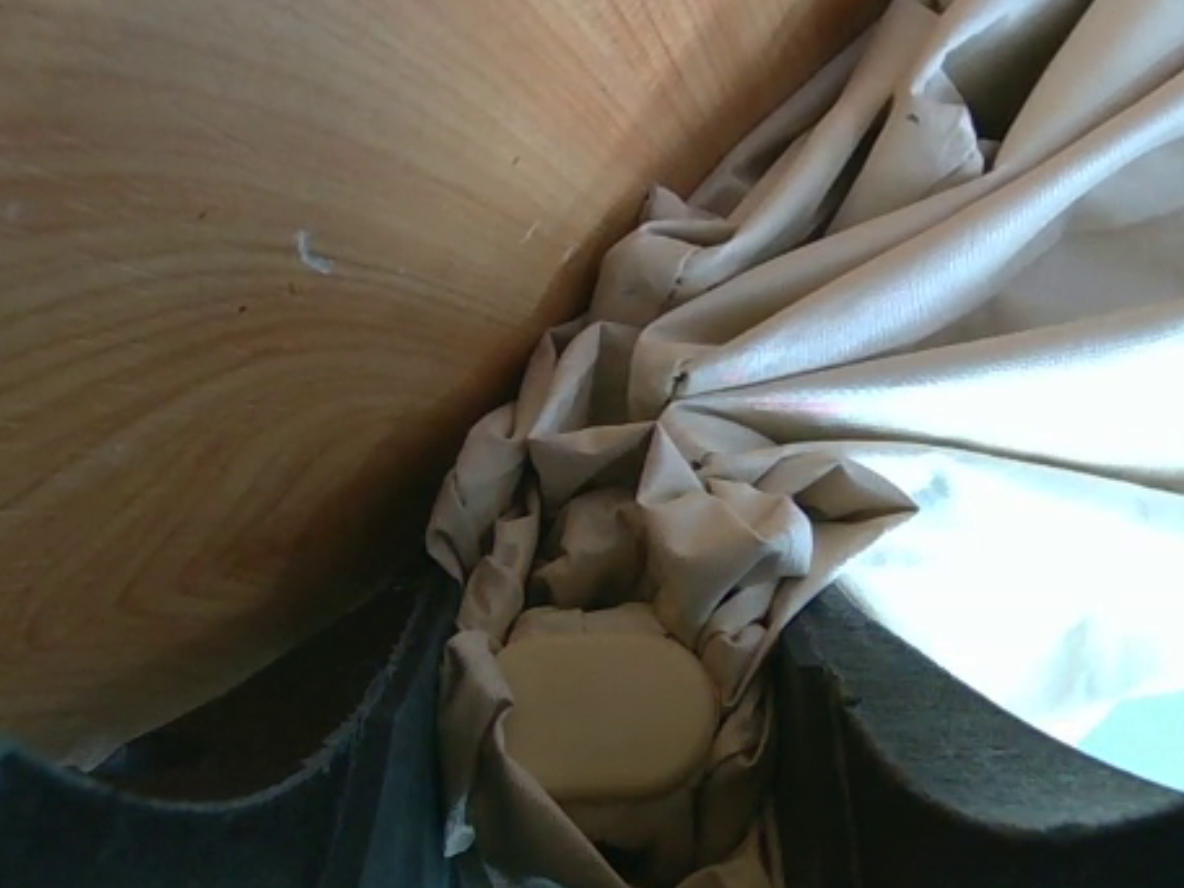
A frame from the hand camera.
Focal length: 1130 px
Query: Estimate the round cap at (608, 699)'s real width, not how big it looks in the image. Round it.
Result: 2 centimetres
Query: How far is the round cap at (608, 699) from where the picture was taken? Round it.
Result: 10 centimetres
